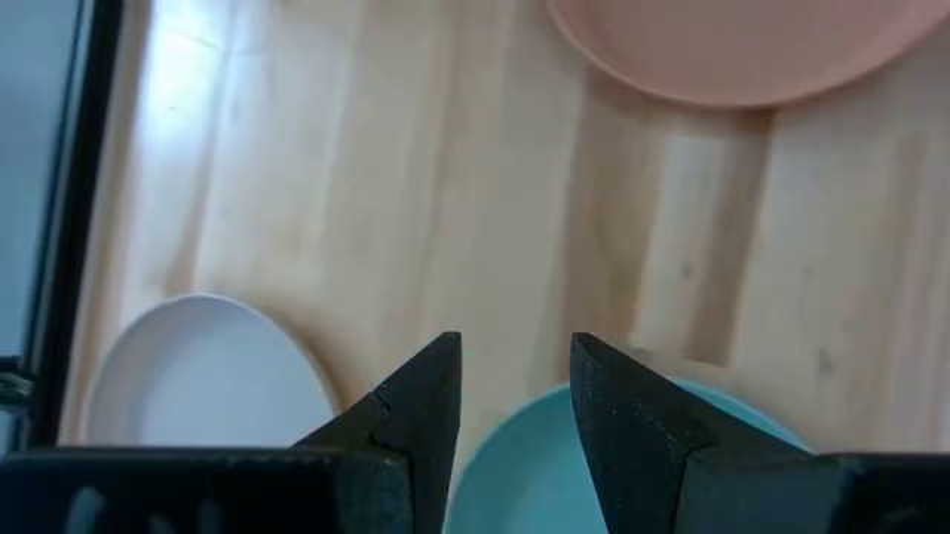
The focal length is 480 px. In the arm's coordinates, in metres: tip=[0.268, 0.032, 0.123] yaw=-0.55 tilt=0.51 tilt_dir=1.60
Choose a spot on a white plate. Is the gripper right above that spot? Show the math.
White plate: at (213, 383)
Going straight down, the gripper lands at: (580, 328)
Offset right in the picture ~ -0.226 m
Offset up in the picture ~ -0.035 m
Picture right, in the arm's axes = (cos(yaw), sin(yaw)) = (cos(-0.55), sin(-0.55)) = (0.853, -0.523)
Picture up, in the arm's axes = (-sin(yaw), cos(yaw)) = (0.523, 0.853)
Move = offset right * picture right + offset up * picture up = -0.226 * (0.853, -0.523) + (-0.035) * (0.523, 0.853) = (-0.211, 0.088) m
New position = tip + move = (0.268, 0.032) + (-0.211, 0.088) = (0.057, 0.120) m
Length of the move = sqrt((-0.211)**2 + 0.088**2) = 0.229 m
Lined up (within 0.02 m)? 0.229 >= 0.02, so no
